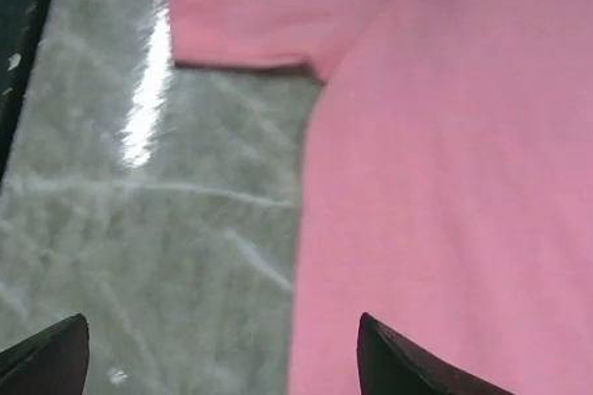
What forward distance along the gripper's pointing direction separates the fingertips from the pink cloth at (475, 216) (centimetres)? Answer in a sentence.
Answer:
Along the gripper's pointing direction, the pink cloth at (475, 216) lies ahead of the fingertips by 9.0 centimetres.
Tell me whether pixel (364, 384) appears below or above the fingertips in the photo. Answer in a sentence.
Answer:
In the photo, pixel (364, 384) is below the fingertips.
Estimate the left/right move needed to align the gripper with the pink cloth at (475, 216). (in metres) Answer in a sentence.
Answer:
With respect to the gripper tips, the lateral displacement of the pink cloth at (475, 216) is 0.114 metres right.
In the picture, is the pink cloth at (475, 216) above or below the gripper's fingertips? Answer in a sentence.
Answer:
In the picture, the pink cloth at (475, 216) is above the gripper's fingertips.
